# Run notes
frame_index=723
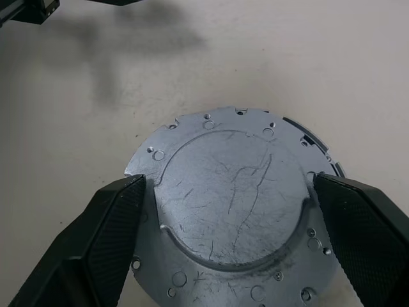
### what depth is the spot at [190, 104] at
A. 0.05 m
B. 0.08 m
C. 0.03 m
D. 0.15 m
D.

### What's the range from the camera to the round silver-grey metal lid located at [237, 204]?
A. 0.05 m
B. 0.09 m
B.

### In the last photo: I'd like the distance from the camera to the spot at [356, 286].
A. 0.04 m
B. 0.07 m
B.

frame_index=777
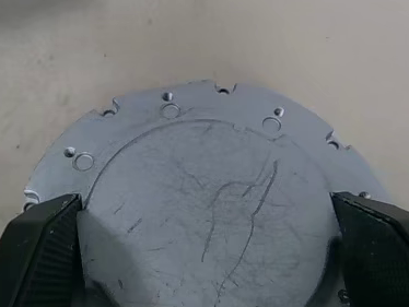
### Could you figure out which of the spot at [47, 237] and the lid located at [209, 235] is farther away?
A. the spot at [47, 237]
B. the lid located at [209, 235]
B.

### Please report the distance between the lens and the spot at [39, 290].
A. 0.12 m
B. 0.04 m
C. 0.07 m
C.

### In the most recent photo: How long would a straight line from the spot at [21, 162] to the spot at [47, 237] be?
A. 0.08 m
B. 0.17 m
A.

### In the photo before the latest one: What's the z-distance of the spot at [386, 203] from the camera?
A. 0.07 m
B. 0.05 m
A.

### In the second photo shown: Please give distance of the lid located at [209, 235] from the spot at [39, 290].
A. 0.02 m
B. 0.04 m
B.

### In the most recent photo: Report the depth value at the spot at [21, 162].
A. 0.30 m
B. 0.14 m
B.

